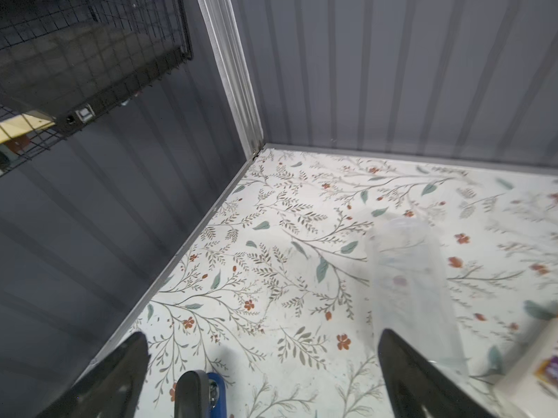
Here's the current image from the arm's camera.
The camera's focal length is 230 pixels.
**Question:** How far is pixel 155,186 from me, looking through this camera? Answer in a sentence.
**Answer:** The camera sees pixel 155,186 at a depth of 17 inches.

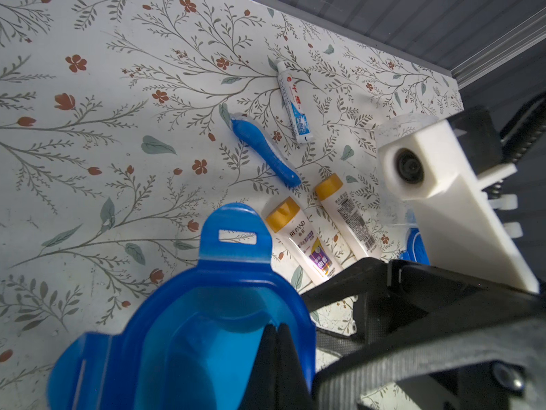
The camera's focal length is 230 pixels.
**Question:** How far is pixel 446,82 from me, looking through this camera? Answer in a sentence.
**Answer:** The camera sees pixel 446,82 at a depth of 20 inches.

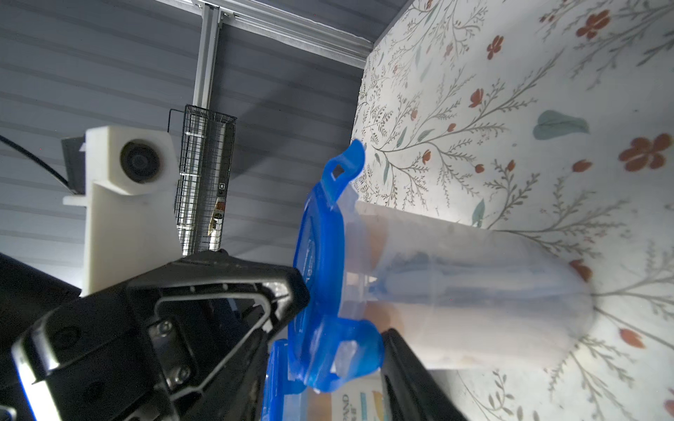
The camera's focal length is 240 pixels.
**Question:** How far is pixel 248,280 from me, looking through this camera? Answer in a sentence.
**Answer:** The camera sees pixel 248,280 at a depth of 4 inches.

